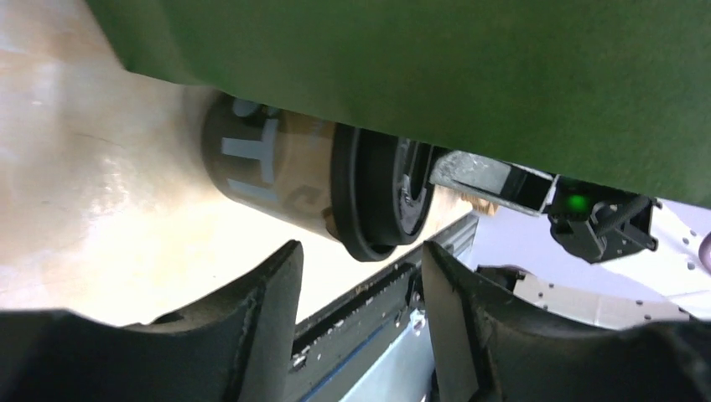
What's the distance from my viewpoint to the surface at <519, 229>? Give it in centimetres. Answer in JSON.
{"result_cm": 85}
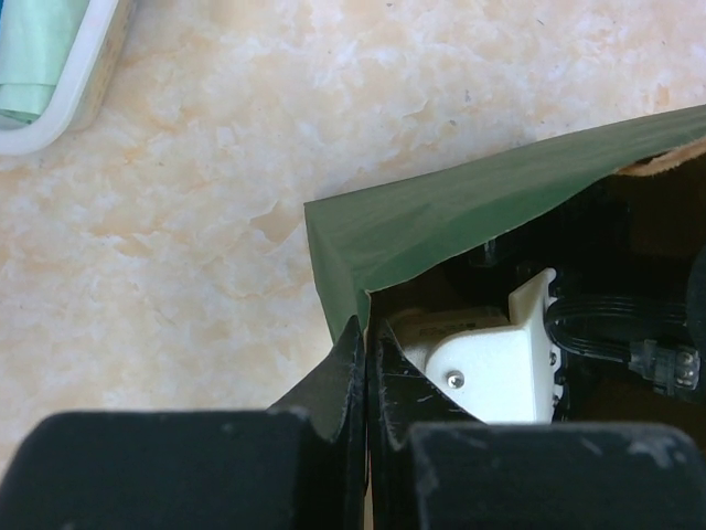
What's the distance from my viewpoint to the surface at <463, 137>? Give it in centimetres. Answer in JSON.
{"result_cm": 39}
